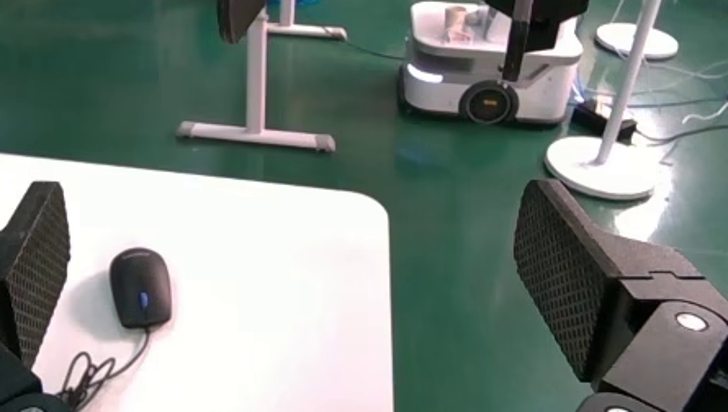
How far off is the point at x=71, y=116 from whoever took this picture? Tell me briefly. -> Estimated at 224.6 centimeters.
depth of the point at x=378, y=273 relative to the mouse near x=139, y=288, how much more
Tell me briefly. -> by 13.1 centimeters
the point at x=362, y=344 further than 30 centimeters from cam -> yes
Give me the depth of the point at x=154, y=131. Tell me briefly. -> Roughly 223.5 centimeters from the viewpoint.
